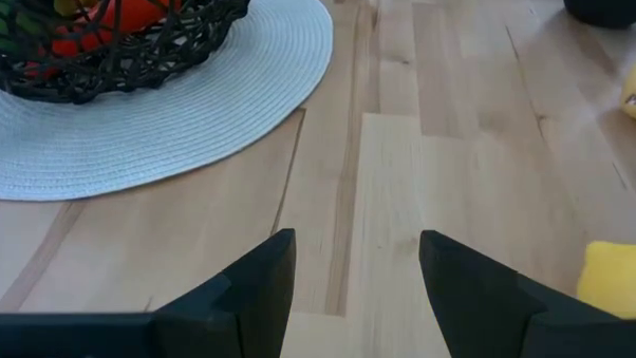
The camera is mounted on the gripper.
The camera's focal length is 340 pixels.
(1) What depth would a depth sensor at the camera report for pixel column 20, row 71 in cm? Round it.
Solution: 25 centimetres
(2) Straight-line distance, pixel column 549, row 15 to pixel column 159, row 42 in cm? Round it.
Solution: 39 centimetres
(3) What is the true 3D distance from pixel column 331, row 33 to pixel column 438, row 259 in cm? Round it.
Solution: 30 centimetres
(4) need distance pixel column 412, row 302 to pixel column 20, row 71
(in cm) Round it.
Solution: 30 centimetres
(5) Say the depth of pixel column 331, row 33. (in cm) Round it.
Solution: 34 centimetres
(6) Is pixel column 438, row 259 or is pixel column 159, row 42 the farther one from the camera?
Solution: pixel column 159, row 42
